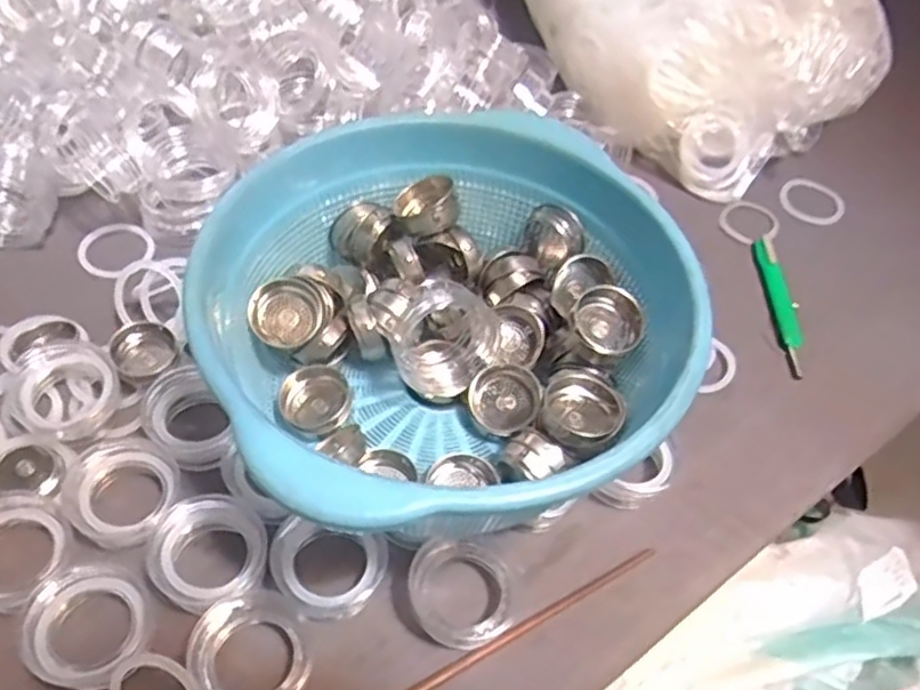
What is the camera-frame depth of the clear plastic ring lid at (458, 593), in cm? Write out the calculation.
Opposite edges: (458, 541), (458, 651)
Physical span across the line of sight ≈ 6.7 cm
Apparent span = 651 - 541 = 110 px
Focal length ≈ 750 px
Distance = focal length * physical span / apparent span = 750 * 6.7 / 110 = 45.7 cm
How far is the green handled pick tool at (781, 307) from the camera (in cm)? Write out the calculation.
Opposite edges: (760, 238), (802, 378)
Physical span across the line of sight ≈ 12.1 cm
Apparent span = sqrt((802 - 760)^2 + (378 - 238)^2) = 146 px
Distance = focal length * physical span / apparent span = 750 * 12.1 / 146 = 62.2 cm
